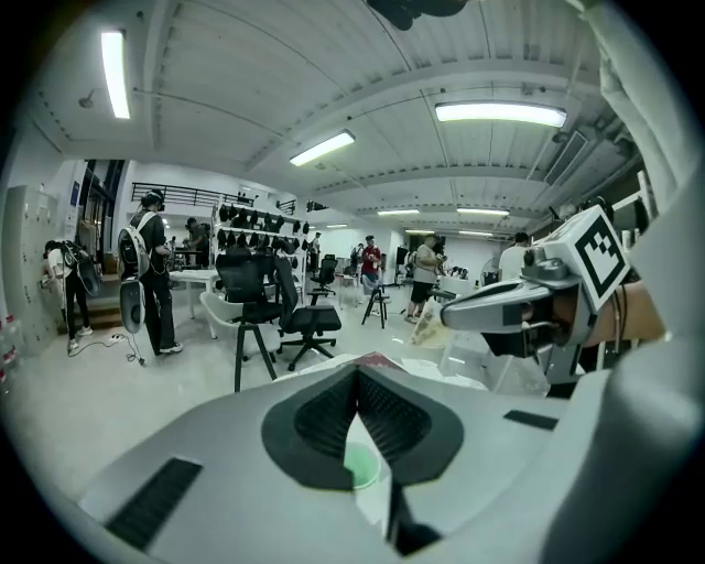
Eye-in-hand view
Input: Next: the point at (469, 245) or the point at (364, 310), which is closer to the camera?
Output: the point at (364, 310)
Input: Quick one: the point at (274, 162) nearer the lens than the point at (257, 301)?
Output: nope
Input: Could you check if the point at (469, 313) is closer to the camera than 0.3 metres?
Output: yep
